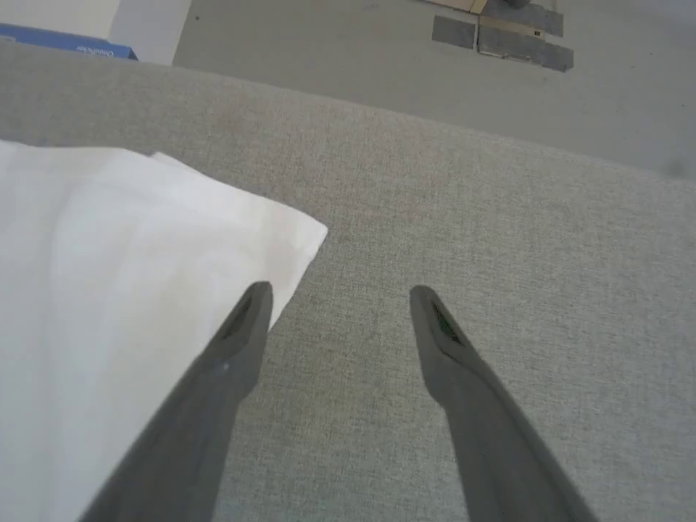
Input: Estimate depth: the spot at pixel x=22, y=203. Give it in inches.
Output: 5.6 in
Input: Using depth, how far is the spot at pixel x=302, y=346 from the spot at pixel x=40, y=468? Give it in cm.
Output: 10.7 cm
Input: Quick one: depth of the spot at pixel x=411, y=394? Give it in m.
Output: 0.156 m
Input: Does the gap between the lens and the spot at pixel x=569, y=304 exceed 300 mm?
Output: No
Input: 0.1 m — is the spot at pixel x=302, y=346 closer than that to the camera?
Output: No
